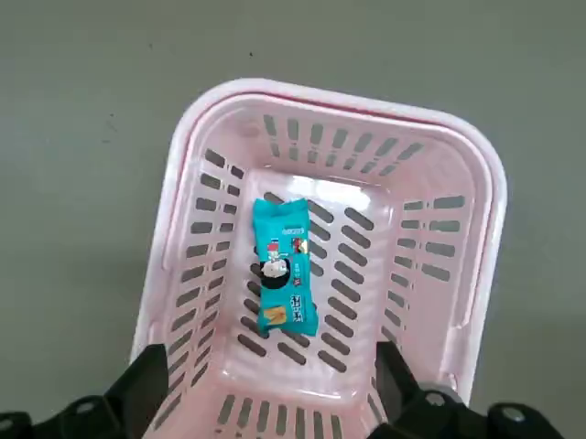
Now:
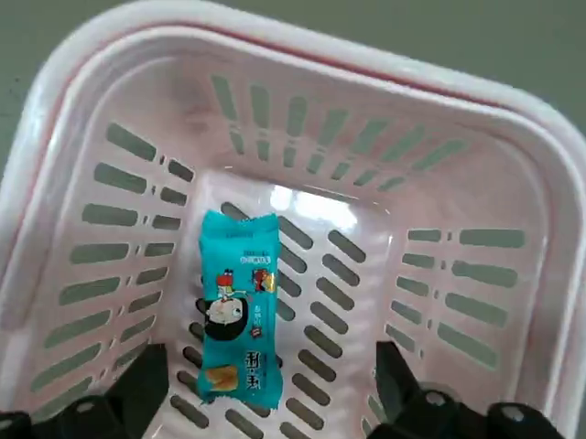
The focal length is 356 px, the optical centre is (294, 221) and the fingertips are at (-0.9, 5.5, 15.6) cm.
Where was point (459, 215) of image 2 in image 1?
[431, 189]
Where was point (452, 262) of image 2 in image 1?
[429, 222]
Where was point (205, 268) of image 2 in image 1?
[257, 239]
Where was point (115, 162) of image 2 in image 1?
[208, 171]
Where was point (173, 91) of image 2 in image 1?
[239, 124]
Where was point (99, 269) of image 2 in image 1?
[200, 238]
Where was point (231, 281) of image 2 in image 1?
[277, 247]
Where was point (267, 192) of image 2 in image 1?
[297, 182]
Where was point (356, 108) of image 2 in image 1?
[352, 128]
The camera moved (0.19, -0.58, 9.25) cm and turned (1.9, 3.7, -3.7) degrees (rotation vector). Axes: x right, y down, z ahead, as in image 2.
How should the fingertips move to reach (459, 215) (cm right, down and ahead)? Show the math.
Match in image 1: (431, 189)
Lens distortion: small
Corrected for the turn = (431, 189) rotated by (-1.9, -3.7, 3.7) degrees = (406, 209)
Parallax in x = 406 − 459 = -53 px
Pixels from centre = 406 − 294 = 112 px
Depth = (focal length × move right − pixels from centre × move ahead) / parallax = (356 × 0.19 − 112 × 9.25) / (-53) = (67.64 − 1036) / (-53) = -968.36 / (-53) = 18.3 cm
Right of the camera = (x − centre x) × depth / focal length = (459 − 294) × 18.3 / 356 = 8.5 cm
Down from the camera = (y − centre y) × depth / focal length = (215 − 221) × 18.3 / 356 = -0.3 cm
Offset = (right, down, depth) − fingertips = (8.5, -0.3, 18.3) − (-0.9, 5.5, 15.6) = (9.4, -5.8, 2.7) cm
If I closed now, would that point be between the fingertips? no
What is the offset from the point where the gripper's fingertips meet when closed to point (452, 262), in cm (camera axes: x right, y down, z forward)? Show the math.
Match in image 1: (429, 222)
Lens distortion: small
Corrected for the turn = (429, 222) rotated by (-1.9, -3.7, 3.7) degrees = (403, 241)
Parallax in x = 403 − 452 = -49 px
Pixels from centre = 403 − 294 = 109 px
Depth = (focal length × move right − pixels from centre × move ahead) / parallax = (356 × 0.19 − 109 × 9.25) / (-49) = (67.64 − 1008.25) / (-49) = -940.61 / (-49) = 19.2 cm
Right of the camera = (x − centre x) × depth / focal length = (452 − 294) × 19.2 / 356 = 8.5 cm
Down from the camera = (y − centre y) × depth / focal length = (262 − 221) × 19.2 / 356 = 2.2 cm
Offset = (right, down, depth) − fingertips = (8.5, 2.2, 19.2) − (-0.9, 5.5, 15.6) = (9.4, -3.3, 3.6) cm
If I closed now, would that point be between the fingertips? no
